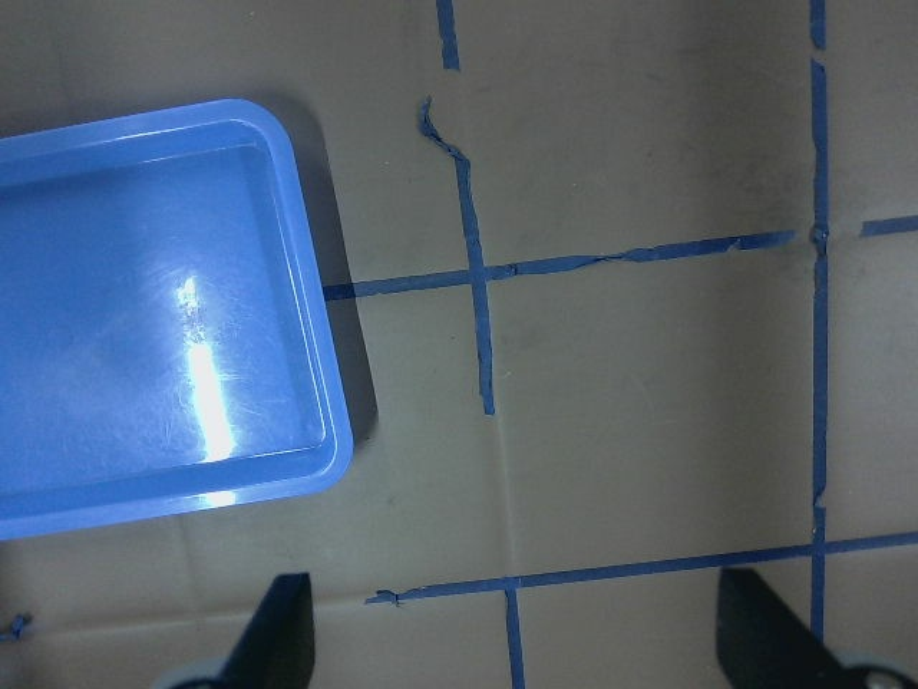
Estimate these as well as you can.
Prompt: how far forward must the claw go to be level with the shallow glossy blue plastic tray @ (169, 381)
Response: 31.7 cm

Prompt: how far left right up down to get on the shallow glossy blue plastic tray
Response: left: 22.2 cm, up: 0.3 cm

